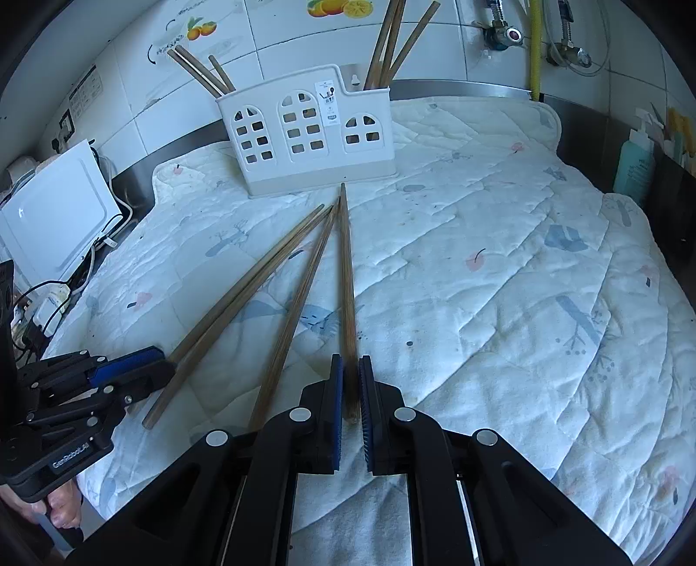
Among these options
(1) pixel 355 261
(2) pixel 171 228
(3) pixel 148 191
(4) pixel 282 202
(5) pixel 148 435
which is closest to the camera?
(5) pixel 148 435

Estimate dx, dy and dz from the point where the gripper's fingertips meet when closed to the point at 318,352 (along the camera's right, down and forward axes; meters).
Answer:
(-0.016, -0.007, 0.011)

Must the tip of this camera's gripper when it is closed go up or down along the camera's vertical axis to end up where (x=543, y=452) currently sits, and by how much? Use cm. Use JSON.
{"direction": "down", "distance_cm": 3.2}

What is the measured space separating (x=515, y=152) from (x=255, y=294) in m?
0.423

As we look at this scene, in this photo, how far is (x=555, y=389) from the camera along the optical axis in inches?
3.77

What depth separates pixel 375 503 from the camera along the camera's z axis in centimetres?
8.3

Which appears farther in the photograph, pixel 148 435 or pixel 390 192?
pixel 390 192

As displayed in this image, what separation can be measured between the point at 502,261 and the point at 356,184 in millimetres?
184

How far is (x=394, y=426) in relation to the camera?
0.075 m

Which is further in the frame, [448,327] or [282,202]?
[282,202]

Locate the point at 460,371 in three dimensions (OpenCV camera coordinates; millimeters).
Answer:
(54, 36, 117)

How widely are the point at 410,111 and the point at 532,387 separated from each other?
0.392m

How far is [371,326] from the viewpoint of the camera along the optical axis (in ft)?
0.478

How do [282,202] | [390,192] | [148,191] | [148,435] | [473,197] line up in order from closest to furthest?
[148,435], [473,197], [390,192], [282,202], [148,191]

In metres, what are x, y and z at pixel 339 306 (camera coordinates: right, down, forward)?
(-0.004, 0.006, 0.161)

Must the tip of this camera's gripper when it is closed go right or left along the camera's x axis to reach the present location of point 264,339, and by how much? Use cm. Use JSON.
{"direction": "left", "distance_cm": 5.0}

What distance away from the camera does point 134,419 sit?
0.397 feet

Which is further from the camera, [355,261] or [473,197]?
[473,197]

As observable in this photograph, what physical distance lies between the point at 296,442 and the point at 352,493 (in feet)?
0.147

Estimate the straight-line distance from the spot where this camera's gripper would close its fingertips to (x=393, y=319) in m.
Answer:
0.038

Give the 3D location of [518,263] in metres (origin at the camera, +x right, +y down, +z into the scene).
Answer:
(0.119, -0.023, 0.158)

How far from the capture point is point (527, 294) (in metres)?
0.138

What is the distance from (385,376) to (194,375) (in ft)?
0.378

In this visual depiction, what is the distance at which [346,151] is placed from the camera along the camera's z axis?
265mm

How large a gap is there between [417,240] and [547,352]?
122mm

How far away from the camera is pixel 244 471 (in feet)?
0.211

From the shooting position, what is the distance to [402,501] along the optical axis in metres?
0.082
